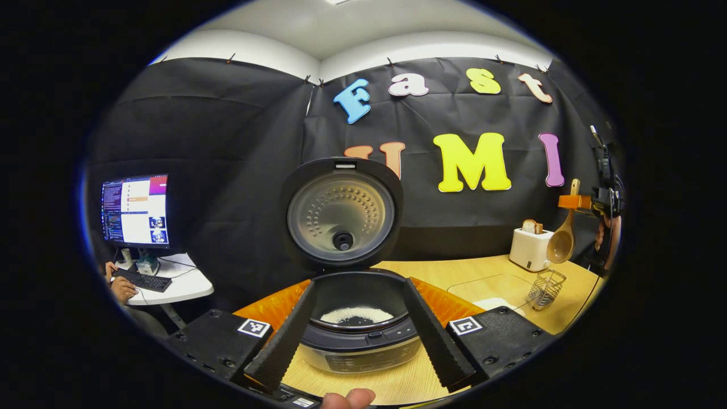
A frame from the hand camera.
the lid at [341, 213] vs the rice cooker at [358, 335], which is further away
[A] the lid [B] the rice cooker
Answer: [A]
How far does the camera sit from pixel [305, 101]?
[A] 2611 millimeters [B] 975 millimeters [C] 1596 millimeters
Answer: [B]
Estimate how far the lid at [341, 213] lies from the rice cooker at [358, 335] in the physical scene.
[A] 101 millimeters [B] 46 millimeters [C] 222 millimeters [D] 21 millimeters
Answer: [C]
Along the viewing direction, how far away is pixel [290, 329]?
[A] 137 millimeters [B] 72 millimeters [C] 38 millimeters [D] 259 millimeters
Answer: [B]
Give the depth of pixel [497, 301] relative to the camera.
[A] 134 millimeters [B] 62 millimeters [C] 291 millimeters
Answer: [C]
